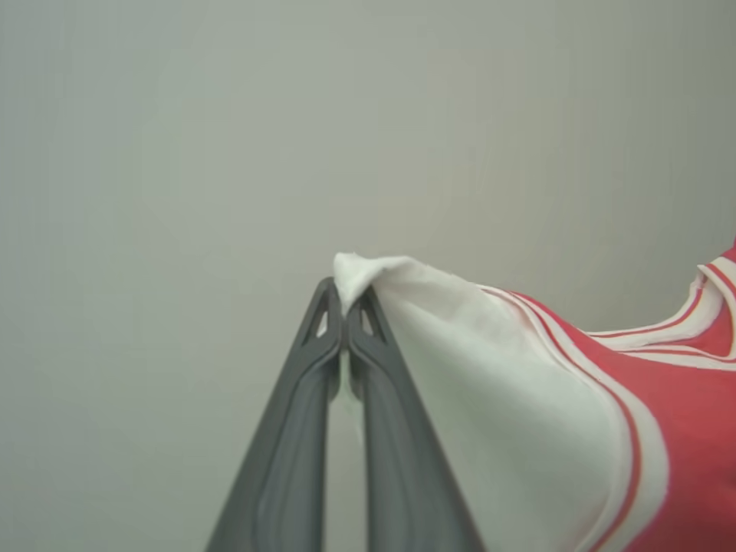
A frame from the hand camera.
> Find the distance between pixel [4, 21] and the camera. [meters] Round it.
Roughly 0.30 m.
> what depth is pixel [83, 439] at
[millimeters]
Roughly 403 mm.
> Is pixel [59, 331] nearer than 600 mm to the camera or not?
Yes.
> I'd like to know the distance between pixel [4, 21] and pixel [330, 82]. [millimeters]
Roughly 322 mm.
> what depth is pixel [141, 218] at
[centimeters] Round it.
Roughly 36 cm.
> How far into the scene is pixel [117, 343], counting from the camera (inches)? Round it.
Roughly 15 in.
